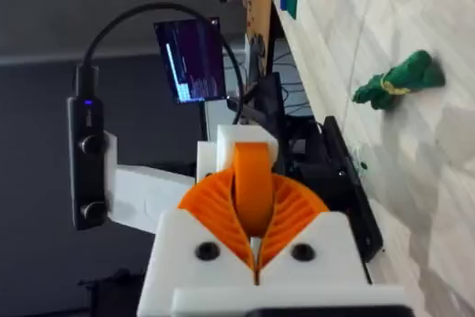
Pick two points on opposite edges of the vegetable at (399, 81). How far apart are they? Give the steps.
Real span ≈ 8.2 cm
Endpoints: (353, 102), (439, 64)
Span in pixels = √((439 - 353)² + (102 - 64)²) = 94 px
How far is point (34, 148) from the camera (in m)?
2.579
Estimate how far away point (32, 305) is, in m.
2.153
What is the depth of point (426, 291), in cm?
29.8
